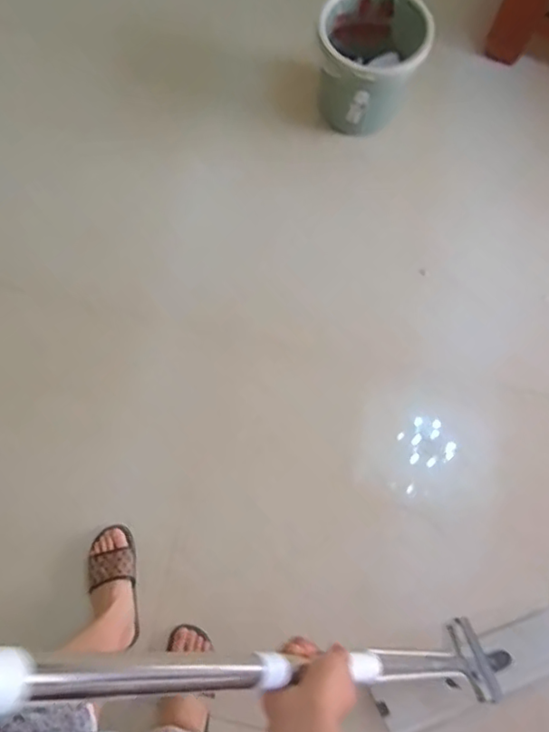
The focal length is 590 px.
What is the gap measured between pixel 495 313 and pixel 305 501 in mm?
924

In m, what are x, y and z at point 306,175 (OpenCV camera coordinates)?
(0.098, -0.581, 1.779)

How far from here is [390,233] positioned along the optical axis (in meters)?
1.863

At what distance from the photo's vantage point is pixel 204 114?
1797 mm

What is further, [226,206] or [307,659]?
[226,206]

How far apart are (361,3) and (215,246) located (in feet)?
2.442

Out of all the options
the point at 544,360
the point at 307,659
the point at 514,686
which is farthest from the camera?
the point at 544,360

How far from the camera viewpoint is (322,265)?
1.814 m

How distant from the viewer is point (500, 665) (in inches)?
47.10

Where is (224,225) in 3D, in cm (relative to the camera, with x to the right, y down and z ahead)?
(-15.2, -42.2, 175.0)

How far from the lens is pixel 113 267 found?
151.3 cm

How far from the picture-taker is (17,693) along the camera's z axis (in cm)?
27.3

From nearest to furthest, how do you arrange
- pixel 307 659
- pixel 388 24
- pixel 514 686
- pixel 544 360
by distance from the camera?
pixel 307 659 → pixel 514 686 → pixel 388 24 → pixel 544 360

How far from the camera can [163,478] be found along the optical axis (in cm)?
143.1

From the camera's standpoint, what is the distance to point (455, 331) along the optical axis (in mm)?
1916

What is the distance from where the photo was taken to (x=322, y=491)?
4.555 feet

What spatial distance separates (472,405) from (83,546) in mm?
1204

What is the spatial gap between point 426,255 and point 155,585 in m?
1.254

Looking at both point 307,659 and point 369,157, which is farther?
point 369,157

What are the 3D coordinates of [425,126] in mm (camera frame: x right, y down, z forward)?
(451, -717, 1753)

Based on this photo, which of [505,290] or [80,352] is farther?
[505,290]

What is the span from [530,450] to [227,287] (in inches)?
38.70

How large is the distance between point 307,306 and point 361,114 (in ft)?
1.811
